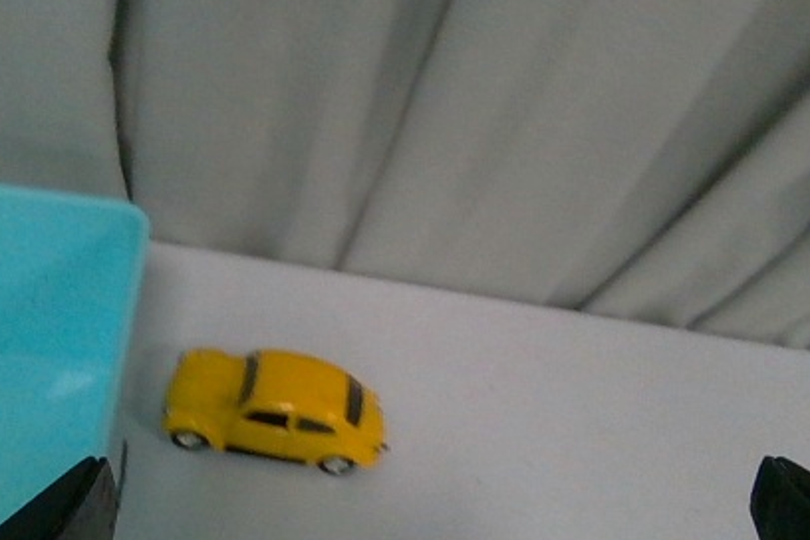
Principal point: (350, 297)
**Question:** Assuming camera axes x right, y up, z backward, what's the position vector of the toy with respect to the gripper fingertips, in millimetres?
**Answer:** (-43, -26, -253)

